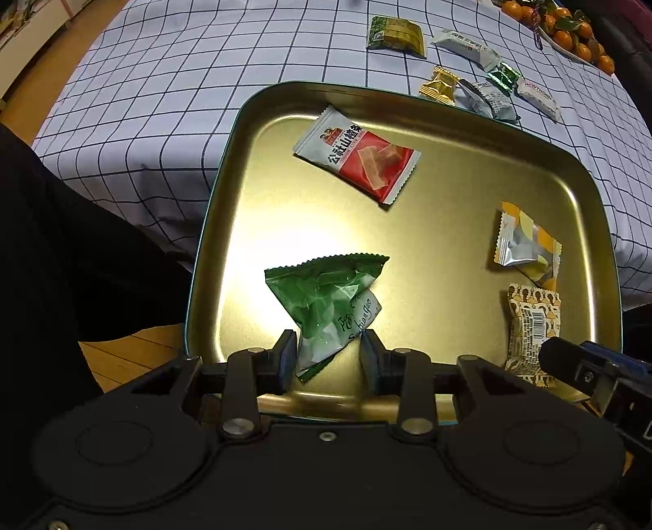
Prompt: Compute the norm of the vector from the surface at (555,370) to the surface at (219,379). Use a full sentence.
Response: The distance of the surface at (555,370) from the surface at (219,379) is about 14.9cm.

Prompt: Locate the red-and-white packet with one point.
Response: (357,156)

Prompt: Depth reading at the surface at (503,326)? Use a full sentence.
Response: The distance between the lens and the surface at (503,326) is 18.3cm.

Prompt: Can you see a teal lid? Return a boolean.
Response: false

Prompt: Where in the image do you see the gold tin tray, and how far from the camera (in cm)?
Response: (428,245), 19.5cm

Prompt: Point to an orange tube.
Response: This image doesn't seem to have an orange tube in it.

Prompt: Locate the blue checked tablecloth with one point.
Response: (183,81)

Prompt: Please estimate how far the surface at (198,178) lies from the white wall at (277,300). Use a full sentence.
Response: No white wall in view, so I can't say.

